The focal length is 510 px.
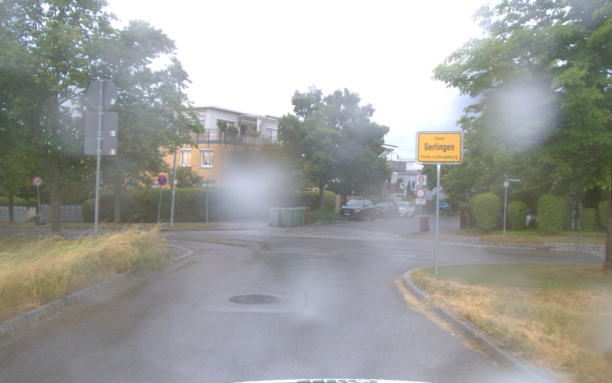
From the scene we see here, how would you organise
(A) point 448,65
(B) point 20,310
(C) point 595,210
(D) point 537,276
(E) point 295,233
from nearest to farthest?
1. (B) point 20,310
2. (D) point 537,276
3. (A) point 448,65
4. (E) point 295,233
5. (C) point 595,210

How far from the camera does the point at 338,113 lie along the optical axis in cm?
3457

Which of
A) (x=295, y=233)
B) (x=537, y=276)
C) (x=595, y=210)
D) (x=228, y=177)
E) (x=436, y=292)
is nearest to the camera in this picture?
(x=436, y=292)

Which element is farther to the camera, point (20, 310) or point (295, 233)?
point (295, 233)

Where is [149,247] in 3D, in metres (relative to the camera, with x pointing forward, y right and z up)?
(10.46, -3.28, -1.15)

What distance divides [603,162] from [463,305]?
7.09 metres

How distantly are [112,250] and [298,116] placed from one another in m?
29.7

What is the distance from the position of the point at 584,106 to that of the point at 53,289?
939 centimetres

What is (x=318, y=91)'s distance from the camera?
37.4 m

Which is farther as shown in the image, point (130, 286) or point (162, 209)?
point (162, 209)

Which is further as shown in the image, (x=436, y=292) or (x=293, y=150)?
(x=293, y=150)

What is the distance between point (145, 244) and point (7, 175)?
14357 millimetres

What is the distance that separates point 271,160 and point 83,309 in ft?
89.1

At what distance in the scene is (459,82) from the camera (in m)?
12.4

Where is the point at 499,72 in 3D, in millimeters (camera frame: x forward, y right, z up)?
(10486, 3828, 2255)

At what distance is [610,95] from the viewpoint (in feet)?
33.1

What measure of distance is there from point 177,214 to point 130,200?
4018 millimetres

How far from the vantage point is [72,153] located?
16803mm

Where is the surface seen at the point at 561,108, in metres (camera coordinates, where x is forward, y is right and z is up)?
(10.58, 5.15, 1.55)

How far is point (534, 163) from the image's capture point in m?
12.3

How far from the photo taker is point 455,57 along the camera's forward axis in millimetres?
11027

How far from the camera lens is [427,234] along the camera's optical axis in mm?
30796

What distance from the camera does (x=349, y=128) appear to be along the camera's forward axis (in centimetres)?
3358
